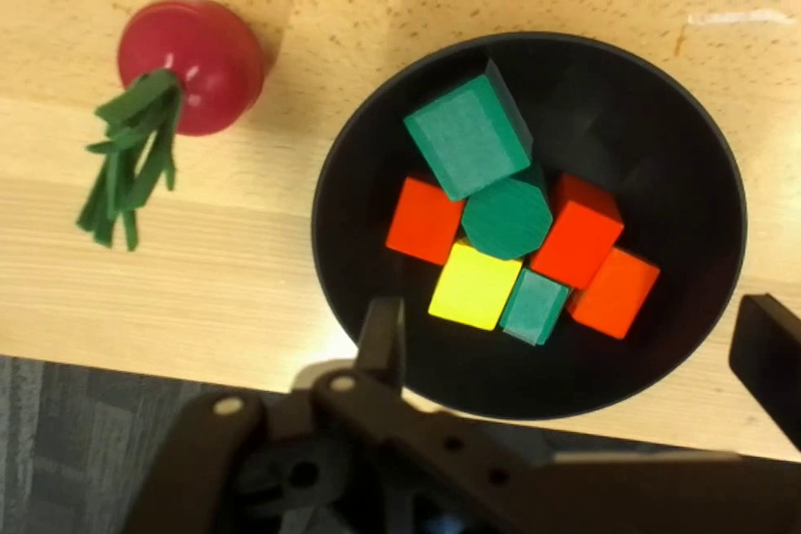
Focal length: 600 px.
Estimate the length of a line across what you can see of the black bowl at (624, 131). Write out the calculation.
True size ≈ 16.6 cm
Opposite edges: (313, 225), (745, 225)
Size in pixels = 745 - 313 = 432 px
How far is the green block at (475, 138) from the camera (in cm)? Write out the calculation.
True size ≈ 3.8 cm
Opposite edges: (448, 92), (499, 178)
Size in pixels = √((499 - 448)² + (178 - 92)²) = 100 px
Distance = focal length · true size / size in pixels = 600 · 3.8 / 100 = 22.8 cm
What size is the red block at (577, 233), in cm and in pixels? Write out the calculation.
True size ≈ 4.7 cm
Opposite edges: (557, 280), (597, 188)
Size in pixels = √((597 - 557)² + (280 - 188)²) = 100 px
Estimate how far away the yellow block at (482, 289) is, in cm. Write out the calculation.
True size ≈ 3.3 cm
Opposite edges: (441, 274), (507, 299)
Size in pixels = √((507 - 441)² + (299 - 274)²) = 71 px
Distance = focal length · true size / size in pixels = 600 · 3.3 / 71 = 27.9 cm
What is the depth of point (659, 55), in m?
0.256
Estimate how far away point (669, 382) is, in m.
0.348
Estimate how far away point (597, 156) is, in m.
0.280
